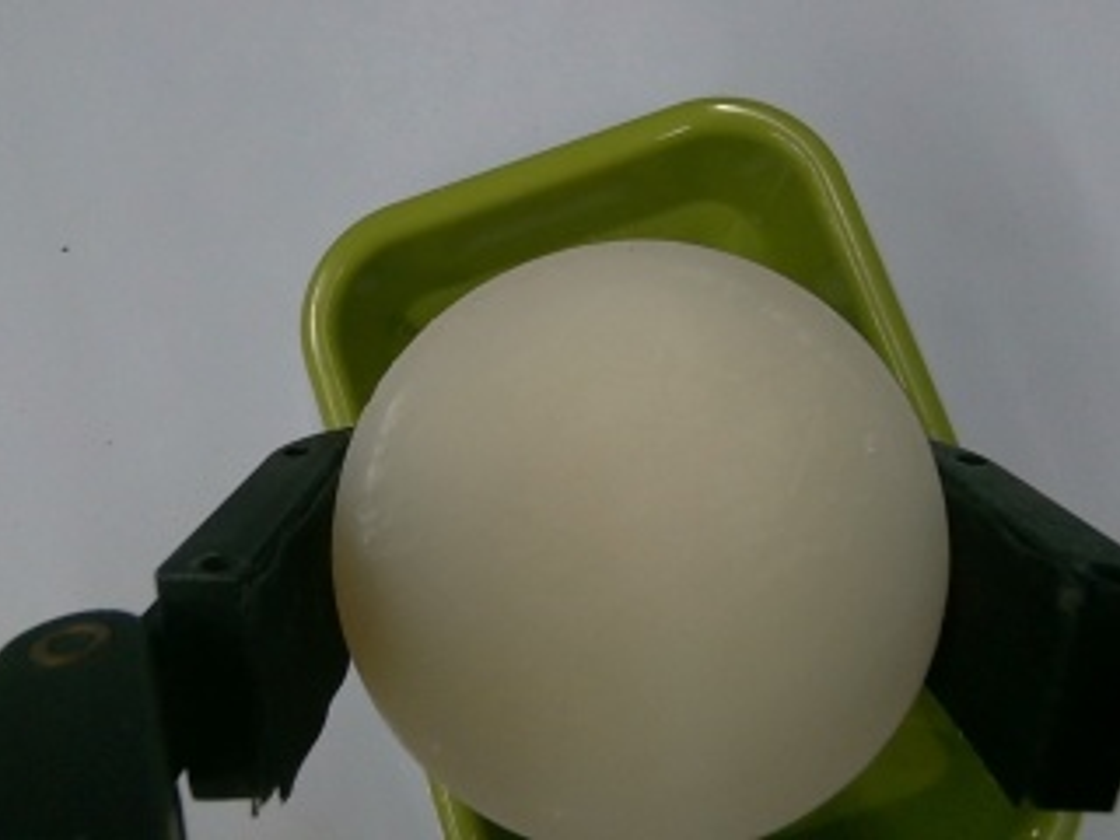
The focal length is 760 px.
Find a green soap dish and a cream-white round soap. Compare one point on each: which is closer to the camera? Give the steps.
Green soap dish: at (712, 173), depth ~ 13.3 cm
Cream-white round soap: at (642, 533), depth ~ 7.2 cm
Comparison: 7.2 < 13.3
Closer to the camera: cream-white round soap
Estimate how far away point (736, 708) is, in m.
0.072
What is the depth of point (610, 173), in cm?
12.6
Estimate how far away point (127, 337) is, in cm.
16.7
